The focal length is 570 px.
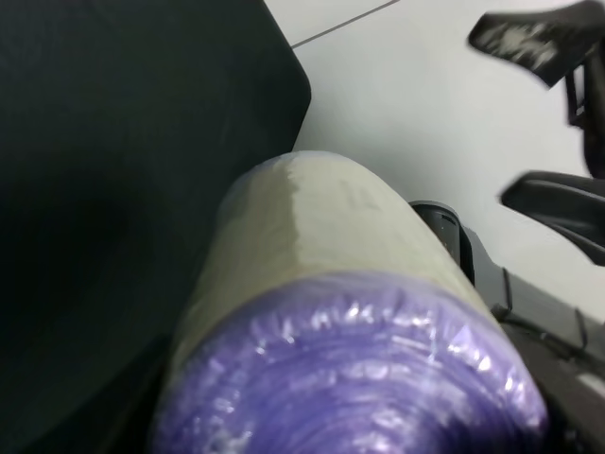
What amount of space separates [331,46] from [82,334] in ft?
1.453

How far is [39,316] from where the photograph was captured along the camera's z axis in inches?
12.93

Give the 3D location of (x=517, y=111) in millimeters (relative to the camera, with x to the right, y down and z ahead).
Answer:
(230, -121, 620)

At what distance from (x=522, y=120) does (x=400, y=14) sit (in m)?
0.173

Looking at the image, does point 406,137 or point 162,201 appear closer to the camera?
point 162,201

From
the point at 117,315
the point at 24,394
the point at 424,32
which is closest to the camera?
the point at 24,394

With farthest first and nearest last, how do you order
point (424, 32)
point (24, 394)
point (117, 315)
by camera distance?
1. point (424, 32)
2. point (117, 315)
3. point (24, 394)

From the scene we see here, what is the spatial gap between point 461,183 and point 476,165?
2.7 centimetres

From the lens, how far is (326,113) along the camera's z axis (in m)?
0.691

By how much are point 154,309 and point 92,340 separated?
0.056m

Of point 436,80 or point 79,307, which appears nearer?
point 79,307

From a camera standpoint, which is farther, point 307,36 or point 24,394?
point 307,36

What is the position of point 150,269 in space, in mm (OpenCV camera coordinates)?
(-107, 32, 407)

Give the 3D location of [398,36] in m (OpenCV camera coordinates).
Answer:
(0.105, -0.204, 0.629)

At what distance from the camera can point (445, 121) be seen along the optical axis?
64.8cm

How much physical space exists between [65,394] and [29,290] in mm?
64

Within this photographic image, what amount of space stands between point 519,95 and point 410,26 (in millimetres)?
137

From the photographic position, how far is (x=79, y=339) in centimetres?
34.9

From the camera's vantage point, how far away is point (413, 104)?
65.4 cm

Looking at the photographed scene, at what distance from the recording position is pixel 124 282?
38.4cm

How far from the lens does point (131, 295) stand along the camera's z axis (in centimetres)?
38.9

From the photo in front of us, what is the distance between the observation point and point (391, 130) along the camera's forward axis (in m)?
0.673

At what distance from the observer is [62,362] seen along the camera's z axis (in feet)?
1.106
